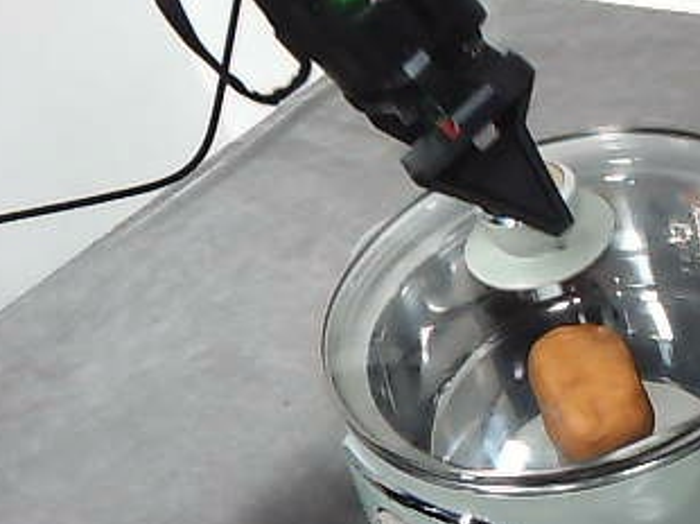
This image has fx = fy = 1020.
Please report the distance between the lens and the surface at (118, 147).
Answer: 1.655 metres.
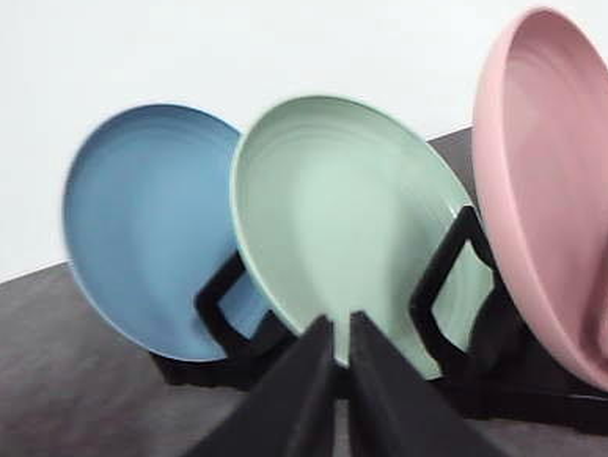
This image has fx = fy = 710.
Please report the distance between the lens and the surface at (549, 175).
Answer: 0.394 metres.
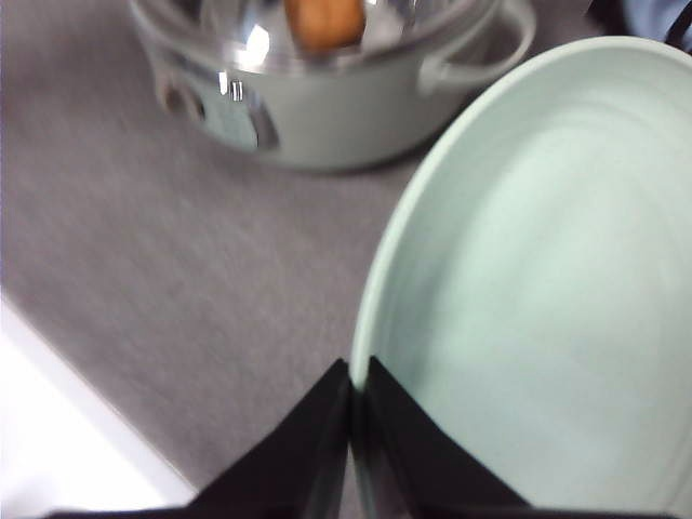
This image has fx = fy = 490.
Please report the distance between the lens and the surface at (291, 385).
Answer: 0.337 metres.
